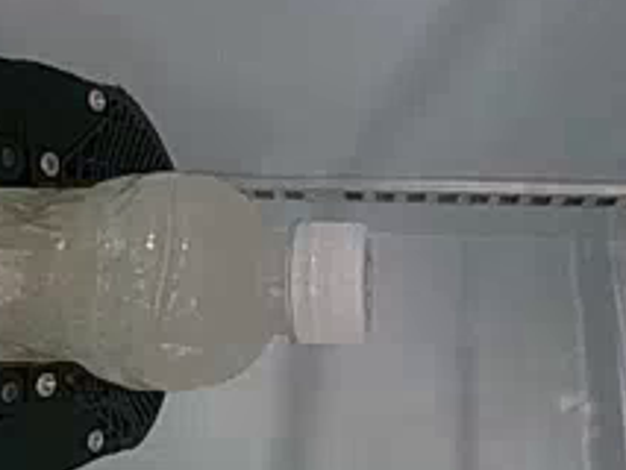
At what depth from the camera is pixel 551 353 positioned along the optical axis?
0.940 ft

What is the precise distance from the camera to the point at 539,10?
0.187 meters

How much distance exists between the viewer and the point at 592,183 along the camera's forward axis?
26.9cm

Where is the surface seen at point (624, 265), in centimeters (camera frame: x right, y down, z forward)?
(14.5, 1.4, 28.3)

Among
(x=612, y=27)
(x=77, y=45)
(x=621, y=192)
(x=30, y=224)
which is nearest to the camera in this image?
(x=30, y=224)

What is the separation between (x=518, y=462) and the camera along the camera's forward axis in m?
0.270

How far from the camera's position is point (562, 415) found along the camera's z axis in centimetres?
27.5

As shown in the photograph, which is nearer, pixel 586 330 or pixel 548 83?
pixel 548 83

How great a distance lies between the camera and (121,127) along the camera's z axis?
167 mm

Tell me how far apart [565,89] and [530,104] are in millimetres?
14

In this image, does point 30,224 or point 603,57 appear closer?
point 30,224

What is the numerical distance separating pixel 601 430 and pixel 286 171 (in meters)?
0.182

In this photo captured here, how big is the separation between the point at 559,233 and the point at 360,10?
162 mm

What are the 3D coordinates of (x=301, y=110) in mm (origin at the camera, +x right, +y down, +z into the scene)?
(-4, -47, 247)

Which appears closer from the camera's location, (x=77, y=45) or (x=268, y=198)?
(x=77, y=45)

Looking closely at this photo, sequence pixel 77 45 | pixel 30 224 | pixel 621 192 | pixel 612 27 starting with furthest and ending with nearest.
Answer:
pixel 621 192 > pixel 77 45 > pixel 612 27 > pixel 30 224

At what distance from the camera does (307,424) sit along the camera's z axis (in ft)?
0.951

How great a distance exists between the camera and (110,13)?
212 millimetres

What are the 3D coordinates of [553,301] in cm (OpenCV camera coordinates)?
(11.6, 3.2, 29.5)

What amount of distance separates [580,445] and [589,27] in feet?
0.586

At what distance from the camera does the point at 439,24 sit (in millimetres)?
198

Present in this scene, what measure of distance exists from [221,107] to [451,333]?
0.145 meters

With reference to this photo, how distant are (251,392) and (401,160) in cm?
12.7
